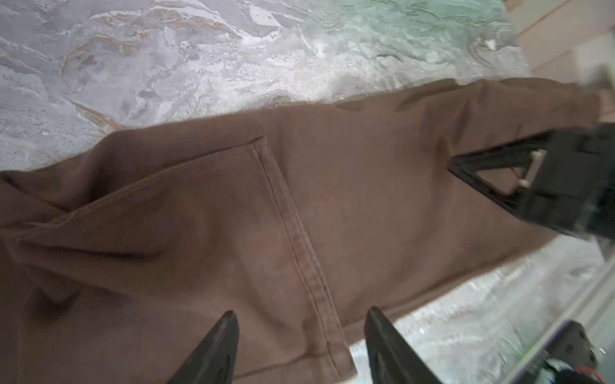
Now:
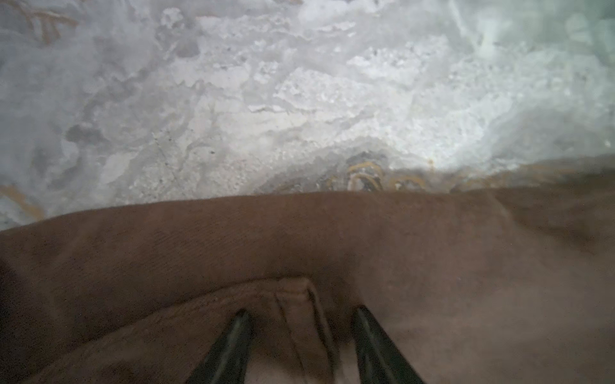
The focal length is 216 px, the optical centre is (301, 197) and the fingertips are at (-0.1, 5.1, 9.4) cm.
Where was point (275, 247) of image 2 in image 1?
[247, 129]
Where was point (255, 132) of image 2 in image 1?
[229, 89]
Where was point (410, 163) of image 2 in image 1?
[299, 98]
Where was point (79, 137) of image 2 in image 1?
[145, 95]
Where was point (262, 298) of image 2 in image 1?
[245, 149]
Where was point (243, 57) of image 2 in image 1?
[219, 59]
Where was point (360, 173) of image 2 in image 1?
[279, 104]
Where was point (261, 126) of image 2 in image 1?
[232, 87]
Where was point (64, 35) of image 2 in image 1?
[134, 52]
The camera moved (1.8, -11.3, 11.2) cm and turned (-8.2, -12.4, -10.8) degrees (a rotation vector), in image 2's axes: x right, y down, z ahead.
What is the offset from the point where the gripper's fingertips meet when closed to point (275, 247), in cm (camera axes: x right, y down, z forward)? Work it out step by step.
Match in image 1: (247, 129)
Lens distortion: small, but non-square pixels can throw off triangulation
Depth by eye: about 8.7 cm
Right of the camera = (x - centre x) * depth / focal length = (275 - 301) * 8.7 / 216 = -1.0 cm
Down from the camera = (y - centre y) * depth / focal length = (247 - 197) * 8.7 / 216 = 2.0 cm
Offset = (right, down, depth) - fingertips = (-1.0, 2.0, 8.7) - (-0.1, 5.1, 9.4) = (-0.9, -3.1, -0.7) cm
Is that point where the fingertips would close? no
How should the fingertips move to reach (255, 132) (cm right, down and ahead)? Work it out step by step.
Match in image 1: (229, 89)
Lens distortion: small, but non-square pixels can throw off triangulation
Depth by eye: about 9.6 cm
Right of the camera: about -2.1 cm
Down from the camera: about -2.7 cm
Offset = (right, down, depth) - fingertips = (-2.1, -2.7, 9.6) - (-0.1, 5.1, 9.4) = (-2.0, -7.8, 0.2) cm
Is that point where the fingertips would close? no
